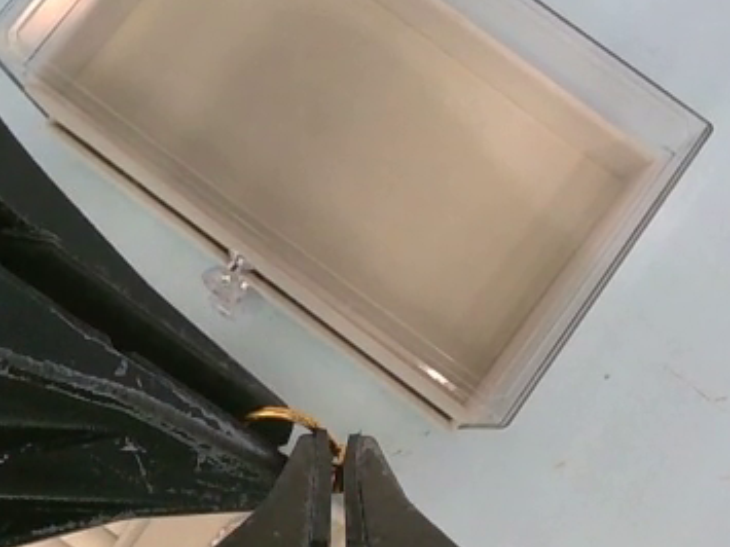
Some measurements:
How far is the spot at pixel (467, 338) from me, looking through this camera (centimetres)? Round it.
About 34 cm from the camera.
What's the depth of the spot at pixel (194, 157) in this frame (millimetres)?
The spot at pixel (194, 157) sits about 352 mm away.
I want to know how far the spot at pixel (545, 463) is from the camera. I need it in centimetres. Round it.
Estimated at 37 cm.
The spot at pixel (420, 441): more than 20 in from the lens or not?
Nope
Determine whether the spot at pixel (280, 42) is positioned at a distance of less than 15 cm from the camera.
Nope
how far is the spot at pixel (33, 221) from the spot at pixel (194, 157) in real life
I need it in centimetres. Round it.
About 24 cm, straight-line.
